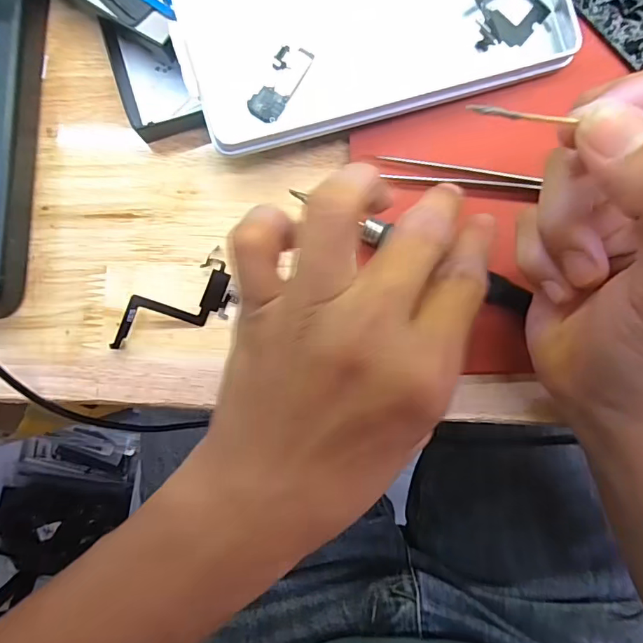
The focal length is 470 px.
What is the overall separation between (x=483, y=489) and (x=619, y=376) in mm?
258

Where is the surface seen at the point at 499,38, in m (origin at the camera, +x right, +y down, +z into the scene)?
(0.089, -0.142, 0.230)

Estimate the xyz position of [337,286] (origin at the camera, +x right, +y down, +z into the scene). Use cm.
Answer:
(0.5, -1.2, 15.2)

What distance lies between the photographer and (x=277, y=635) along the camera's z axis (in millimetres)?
354

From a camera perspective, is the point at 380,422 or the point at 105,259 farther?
the point at 105,259

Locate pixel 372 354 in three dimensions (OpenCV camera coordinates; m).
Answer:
(0.015, 0.010, 0.142)

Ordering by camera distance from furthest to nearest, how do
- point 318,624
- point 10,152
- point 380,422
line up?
point 318,624
point 10,152
point 380,422

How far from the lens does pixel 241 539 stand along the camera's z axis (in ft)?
0.536

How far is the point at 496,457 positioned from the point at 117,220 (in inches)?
12.66

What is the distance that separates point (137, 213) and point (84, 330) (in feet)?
0.222

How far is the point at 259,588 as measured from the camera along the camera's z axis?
0.171 metres

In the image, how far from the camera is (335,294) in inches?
5.97

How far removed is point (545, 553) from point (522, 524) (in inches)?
0.86

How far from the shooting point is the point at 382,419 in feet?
0.473

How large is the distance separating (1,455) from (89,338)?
79.8 centimetres

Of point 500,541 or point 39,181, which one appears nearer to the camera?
point 39,181

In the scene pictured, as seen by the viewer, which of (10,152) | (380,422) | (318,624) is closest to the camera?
(380,422)

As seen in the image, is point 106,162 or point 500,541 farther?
point 500,541

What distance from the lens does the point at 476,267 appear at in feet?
0.568

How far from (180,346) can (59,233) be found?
8.9 centimetres

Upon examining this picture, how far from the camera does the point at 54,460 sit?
91.9cm

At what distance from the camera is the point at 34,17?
236 millimetres

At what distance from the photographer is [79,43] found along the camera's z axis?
0.806ft
